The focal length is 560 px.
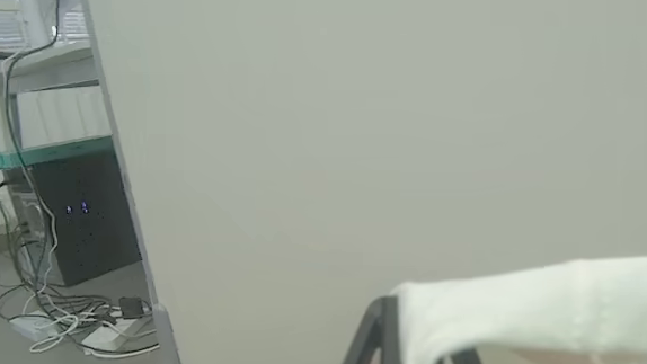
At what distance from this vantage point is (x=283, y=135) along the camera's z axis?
85.6 cm

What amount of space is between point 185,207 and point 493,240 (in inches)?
24.19

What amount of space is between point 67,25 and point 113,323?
85.1cm

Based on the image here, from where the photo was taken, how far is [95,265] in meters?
2.34

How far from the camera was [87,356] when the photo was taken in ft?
5.32

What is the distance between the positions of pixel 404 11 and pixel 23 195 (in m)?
1.91

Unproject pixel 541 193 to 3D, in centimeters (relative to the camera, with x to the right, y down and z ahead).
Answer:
(24.2, 1.1, 60.0)

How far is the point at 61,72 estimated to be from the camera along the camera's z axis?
1.60 meters

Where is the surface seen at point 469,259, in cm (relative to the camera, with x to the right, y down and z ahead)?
(18.2, 9.7, 67.7)

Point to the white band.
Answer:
(534, 312)

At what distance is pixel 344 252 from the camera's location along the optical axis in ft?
2.70

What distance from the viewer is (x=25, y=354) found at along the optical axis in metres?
1.68

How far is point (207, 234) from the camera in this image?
104.2cm

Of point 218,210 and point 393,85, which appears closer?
point 393,85

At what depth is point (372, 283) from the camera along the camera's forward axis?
79.5 centimetres

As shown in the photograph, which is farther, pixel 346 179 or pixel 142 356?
pixel 142 356

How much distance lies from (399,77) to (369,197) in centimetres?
16.7

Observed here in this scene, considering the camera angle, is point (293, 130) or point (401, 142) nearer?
point (401, 142)
